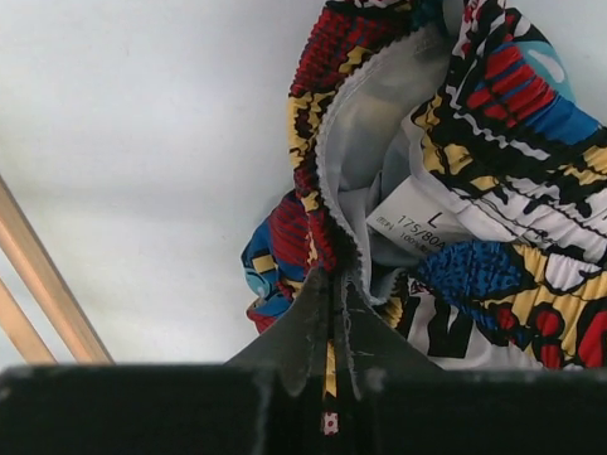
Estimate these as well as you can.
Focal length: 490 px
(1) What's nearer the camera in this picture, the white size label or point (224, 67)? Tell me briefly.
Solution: Should be the white size label.
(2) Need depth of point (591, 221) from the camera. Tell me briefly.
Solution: Estimated at 11.6 centimeters.
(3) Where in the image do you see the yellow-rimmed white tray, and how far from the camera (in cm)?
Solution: I don't see the yellow-rimmed white tray anywhere in the frame.
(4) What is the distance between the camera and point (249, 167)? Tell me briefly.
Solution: Around 20.5 centimeters.
